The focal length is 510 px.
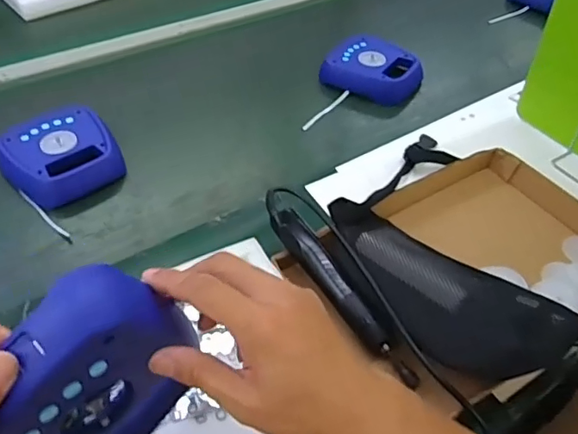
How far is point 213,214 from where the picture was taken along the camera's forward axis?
0.722 m

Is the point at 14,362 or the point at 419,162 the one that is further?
the point at 419,162

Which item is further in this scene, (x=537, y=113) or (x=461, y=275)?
(x=537, y=113)

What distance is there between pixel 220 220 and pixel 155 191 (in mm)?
117

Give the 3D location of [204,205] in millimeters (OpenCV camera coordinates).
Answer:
(-122, -18, 731)

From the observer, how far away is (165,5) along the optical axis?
141.0 centimetres

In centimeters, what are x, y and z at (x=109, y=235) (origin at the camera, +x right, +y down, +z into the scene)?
(-24.4, 2.4, 68.9)

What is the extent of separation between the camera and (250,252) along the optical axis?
61.4 cm

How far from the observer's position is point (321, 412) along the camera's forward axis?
0.330 meters

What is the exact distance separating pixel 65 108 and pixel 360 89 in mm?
509

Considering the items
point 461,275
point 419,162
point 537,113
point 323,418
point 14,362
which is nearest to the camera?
point 14,362

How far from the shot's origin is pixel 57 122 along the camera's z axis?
2.535ft

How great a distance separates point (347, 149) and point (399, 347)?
1.172ft

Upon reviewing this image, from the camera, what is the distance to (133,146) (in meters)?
0.803

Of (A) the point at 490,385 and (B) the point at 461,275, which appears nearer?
(A) the point at 490,385

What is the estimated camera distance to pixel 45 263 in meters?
0.657

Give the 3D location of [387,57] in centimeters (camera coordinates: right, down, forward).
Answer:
(18.6, -30.3, 93.8)

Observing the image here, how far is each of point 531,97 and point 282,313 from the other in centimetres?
70.4

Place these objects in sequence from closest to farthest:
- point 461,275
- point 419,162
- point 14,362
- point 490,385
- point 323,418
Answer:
point 14,362
point 323,418
point 490,385
point 461,275
point 419,162

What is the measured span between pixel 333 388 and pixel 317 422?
2.4cm

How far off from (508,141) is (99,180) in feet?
2.216

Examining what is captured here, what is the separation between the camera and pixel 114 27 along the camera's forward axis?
135.2 cm

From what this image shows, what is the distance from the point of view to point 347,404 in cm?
33.0
